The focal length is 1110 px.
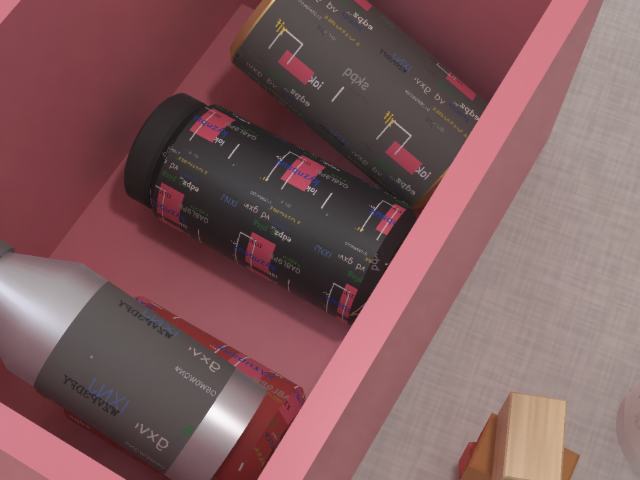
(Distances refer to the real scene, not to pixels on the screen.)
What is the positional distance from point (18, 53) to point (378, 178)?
0.185 metres

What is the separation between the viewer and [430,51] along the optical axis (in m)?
0.572

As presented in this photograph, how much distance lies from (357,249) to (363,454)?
9.7 centimetres

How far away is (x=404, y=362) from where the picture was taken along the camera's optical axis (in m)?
0.475

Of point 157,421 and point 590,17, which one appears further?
point 590,17

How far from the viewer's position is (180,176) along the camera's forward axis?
520mm

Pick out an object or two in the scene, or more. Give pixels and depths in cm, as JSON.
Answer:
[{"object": "can", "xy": [361, 89], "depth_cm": 52.0}]

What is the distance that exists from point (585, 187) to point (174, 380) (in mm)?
273

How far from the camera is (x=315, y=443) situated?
1.169ft

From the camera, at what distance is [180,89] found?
1.993 feet

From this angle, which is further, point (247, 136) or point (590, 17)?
point (247, 136)

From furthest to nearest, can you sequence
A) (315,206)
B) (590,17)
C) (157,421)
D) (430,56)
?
(430,56) > (315,206) > (590,17) > (157,421)

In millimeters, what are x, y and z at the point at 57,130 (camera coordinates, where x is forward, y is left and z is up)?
(506, 119, 50)

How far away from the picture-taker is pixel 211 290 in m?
0.558

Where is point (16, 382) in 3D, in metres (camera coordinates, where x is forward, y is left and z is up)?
(0.537, 0.146, -0.069)

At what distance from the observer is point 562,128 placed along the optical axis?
604 millimetres

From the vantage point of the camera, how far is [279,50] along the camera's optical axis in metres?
0.521

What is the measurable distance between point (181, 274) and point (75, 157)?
7.9 centimetres
